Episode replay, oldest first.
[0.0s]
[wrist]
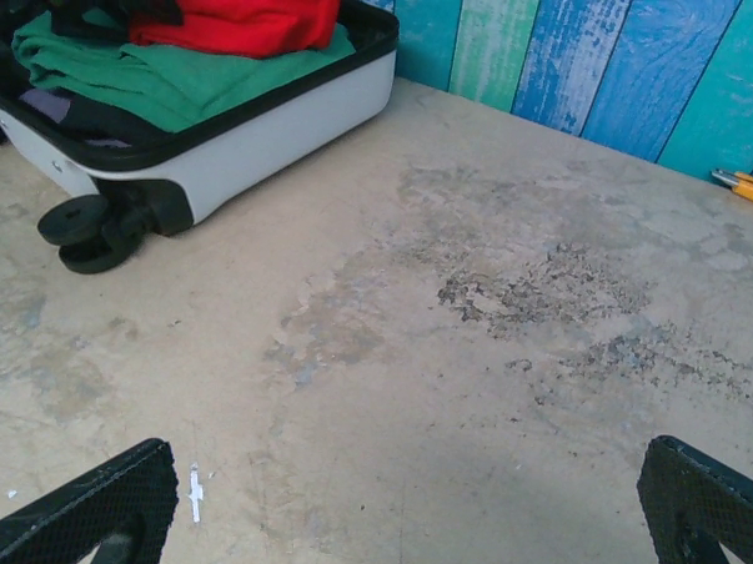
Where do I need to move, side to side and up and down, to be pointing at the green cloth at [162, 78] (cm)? 21.2cm to the left, 4.6cm up
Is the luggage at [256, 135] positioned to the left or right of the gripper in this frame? Left
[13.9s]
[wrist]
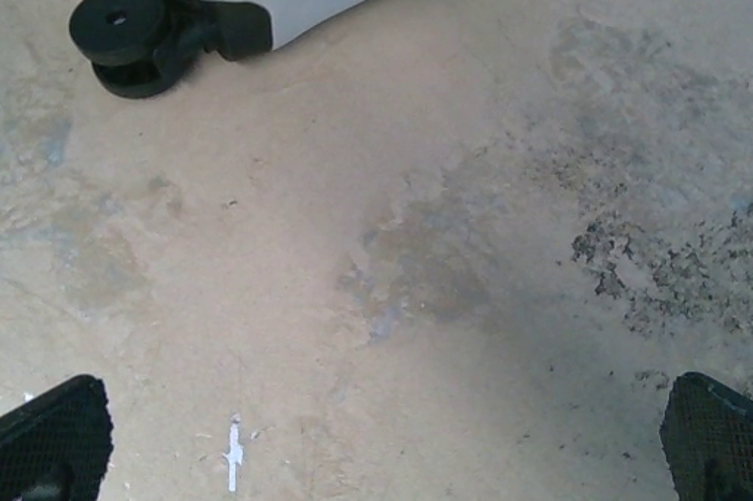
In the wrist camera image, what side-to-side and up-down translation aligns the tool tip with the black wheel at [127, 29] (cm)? 14.9cm to the left, 1.1cm up
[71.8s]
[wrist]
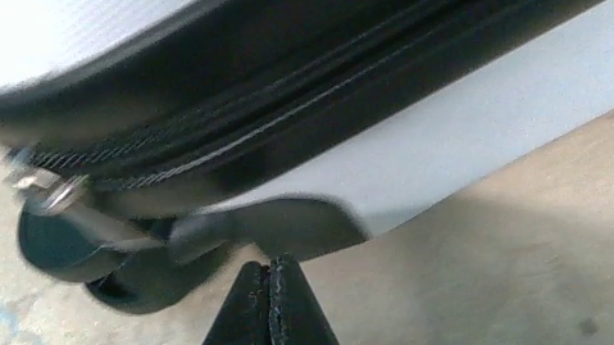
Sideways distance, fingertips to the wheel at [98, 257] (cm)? 4.8cm to the left
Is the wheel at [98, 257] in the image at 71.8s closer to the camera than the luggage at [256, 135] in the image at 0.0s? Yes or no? Yes
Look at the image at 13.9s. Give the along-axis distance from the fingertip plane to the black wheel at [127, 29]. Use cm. 26.9cm
